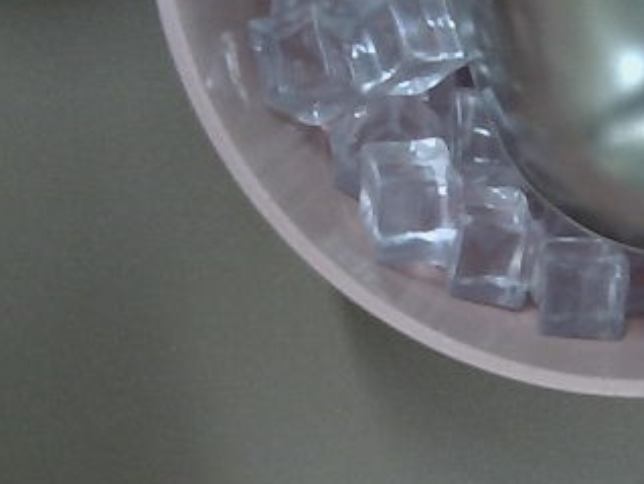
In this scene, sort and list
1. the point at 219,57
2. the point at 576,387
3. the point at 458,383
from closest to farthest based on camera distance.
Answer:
1. the point at 576,387
2. the point at 219,57
3. the point at 458,383

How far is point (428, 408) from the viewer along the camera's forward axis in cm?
28.5

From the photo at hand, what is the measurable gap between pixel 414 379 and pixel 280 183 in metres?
0.107

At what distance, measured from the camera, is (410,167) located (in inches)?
8.62

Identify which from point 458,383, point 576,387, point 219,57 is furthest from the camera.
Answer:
point 458,383

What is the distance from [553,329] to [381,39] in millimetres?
79

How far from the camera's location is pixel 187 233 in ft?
0.958

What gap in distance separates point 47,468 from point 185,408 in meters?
0.046

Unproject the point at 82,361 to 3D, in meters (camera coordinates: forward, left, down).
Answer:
(0.296, 0.072, 0.036)

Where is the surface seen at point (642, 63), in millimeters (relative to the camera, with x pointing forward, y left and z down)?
(181, -64, -36)

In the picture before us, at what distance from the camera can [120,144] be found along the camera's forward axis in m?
0.293

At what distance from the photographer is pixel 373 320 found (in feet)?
0.942

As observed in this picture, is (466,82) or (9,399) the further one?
(9,399)

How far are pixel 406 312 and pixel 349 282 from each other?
0.013 meters

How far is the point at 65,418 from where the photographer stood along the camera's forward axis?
0.974 ft

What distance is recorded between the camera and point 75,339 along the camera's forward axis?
0.971ft

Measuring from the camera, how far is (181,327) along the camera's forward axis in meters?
0.293

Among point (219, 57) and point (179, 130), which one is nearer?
point (219, 57)

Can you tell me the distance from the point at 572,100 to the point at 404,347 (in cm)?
11.6

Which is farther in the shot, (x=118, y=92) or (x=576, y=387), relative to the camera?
(x=118, y=92)

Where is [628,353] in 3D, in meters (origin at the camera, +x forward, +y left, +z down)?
(0.200, -0.068, 0.025)

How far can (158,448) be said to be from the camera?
29.4 cm

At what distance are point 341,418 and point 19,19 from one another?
0.154m
